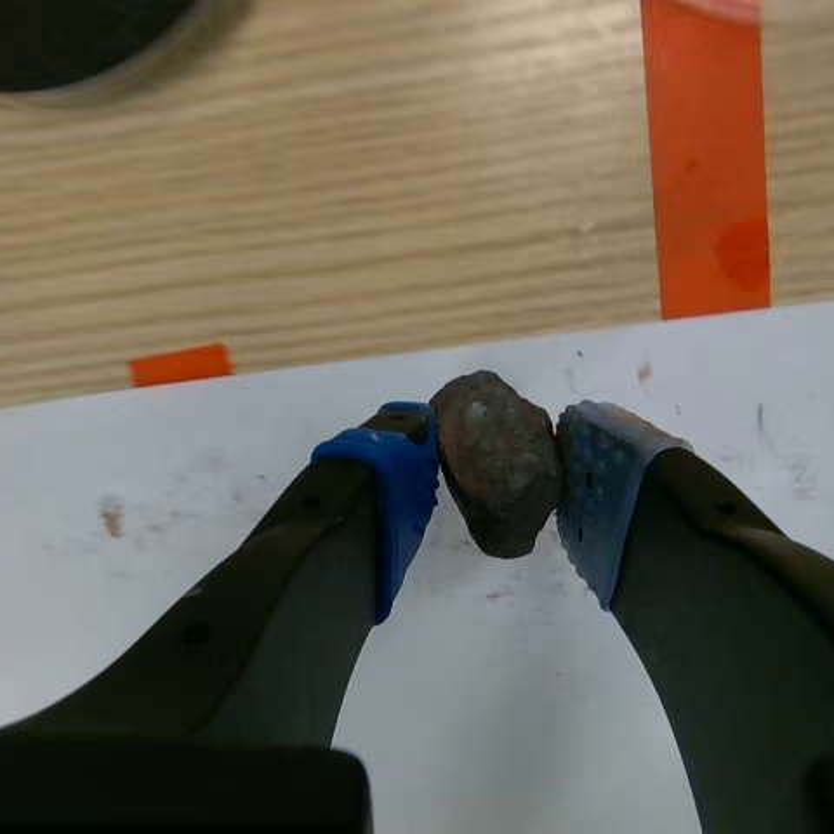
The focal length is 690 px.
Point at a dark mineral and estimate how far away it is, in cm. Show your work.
Pixel: (497, 450)
Edge pixels: (445, 476), (557, 450)
Size in pixels = sqrt((557 - 445)**2 + (476 - 450)**2) = 115 px
Physical size ~ 2.2 cm
Distance from the camera = focal length * physical size / size in pixels = 690 * 2.2 / 115 = 13.2 cm
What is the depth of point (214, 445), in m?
0.137
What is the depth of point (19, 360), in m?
0.135
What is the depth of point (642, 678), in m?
0.143
